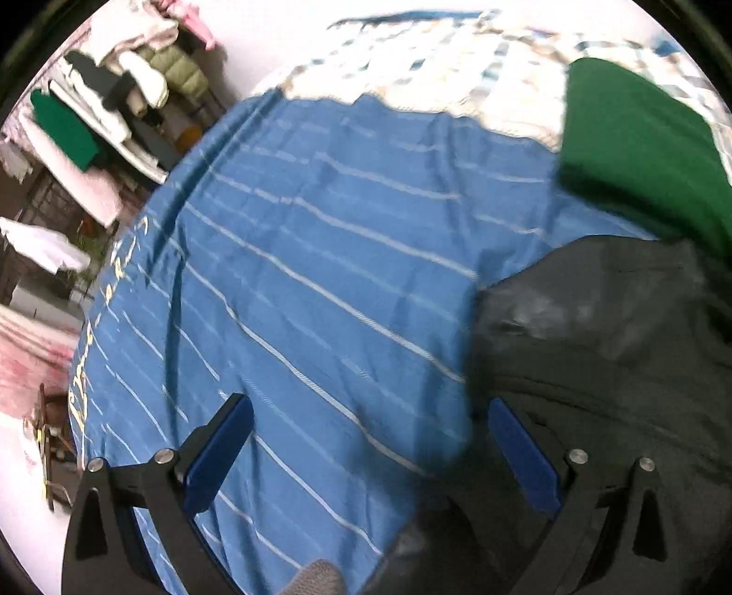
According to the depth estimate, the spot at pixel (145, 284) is 337 millimetres from the camera.
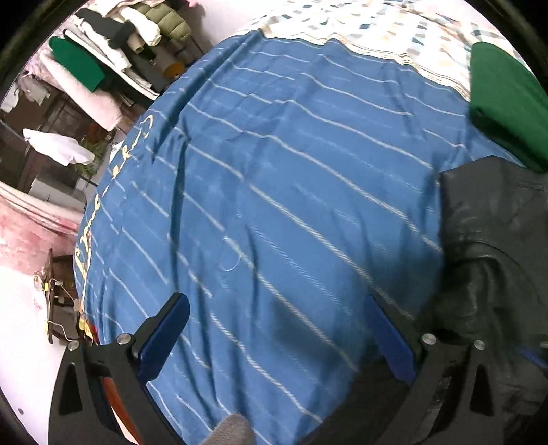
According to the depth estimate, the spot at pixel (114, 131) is 1778 millimetres from the camera.
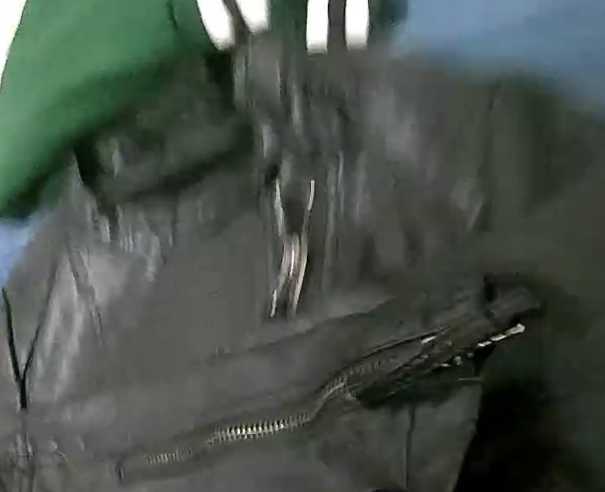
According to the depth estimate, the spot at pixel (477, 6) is 156 millimetres from the camera.
